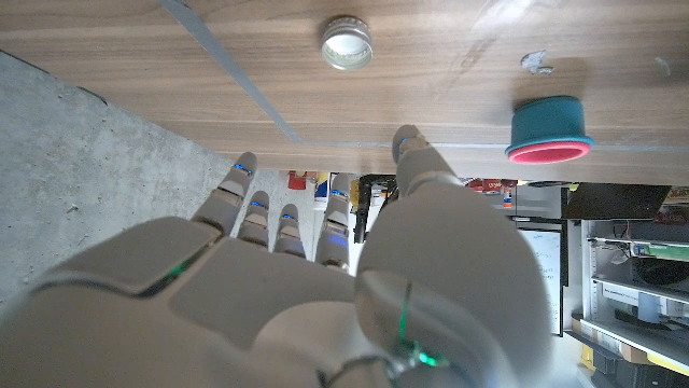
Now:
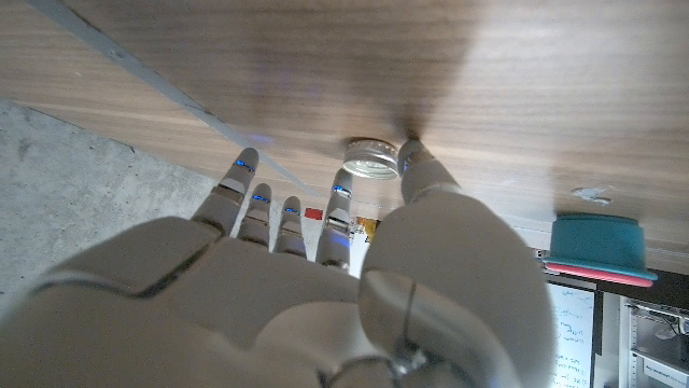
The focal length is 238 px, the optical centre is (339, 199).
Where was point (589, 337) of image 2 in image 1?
[557, 273]
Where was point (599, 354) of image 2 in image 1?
[566, 285]
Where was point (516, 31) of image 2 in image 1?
out of view
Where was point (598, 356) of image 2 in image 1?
[565, 287]
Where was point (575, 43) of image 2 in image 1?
out of view
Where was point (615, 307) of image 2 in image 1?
[577, 243]
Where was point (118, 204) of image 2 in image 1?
[98, 159]
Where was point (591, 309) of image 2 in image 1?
[558, 248]
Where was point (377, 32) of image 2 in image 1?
out of view
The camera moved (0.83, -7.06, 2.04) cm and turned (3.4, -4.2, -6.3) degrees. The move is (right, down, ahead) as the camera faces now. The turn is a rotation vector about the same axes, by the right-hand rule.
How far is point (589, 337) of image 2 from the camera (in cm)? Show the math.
Same point in image 1: (557, 273)
Lens distortion: small, but non-square pixels can throw off triangulation
Depth ≈ 166.9 cm
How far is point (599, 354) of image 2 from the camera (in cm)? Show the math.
Same point in image 1: (566, 285)
Lens distortion: small, but non-square pixels can throw off triangulation
Depth ≈ 163.9 cm
